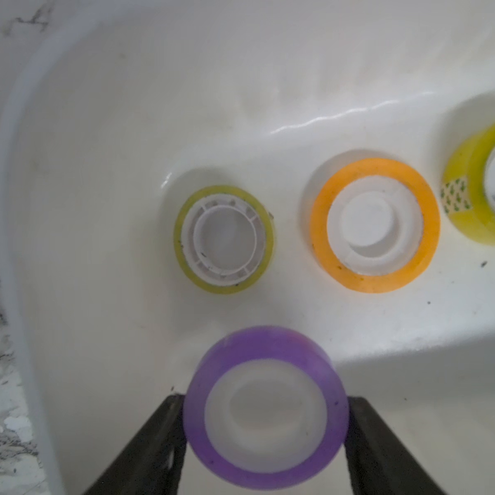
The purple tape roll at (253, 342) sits 0.03 m from the gripper's fingertips.
